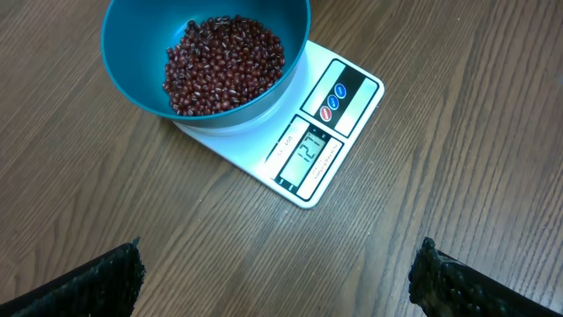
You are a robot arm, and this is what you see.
1. lateral/vertical alignment correction for the teal bowl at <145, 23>
Left: 0.126m, then up: 0.070m
2. Is the scale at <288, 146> positioned less than 0.3m from the arm's fingertips? Reply YES or NO.
YES
3. Report fingertip-to-display at <310, 148> range.
0.188m
4. Advance the TCP 0.13m along its approach direction: would it remain short of the teal bowl? Reply YES or NO.
YES
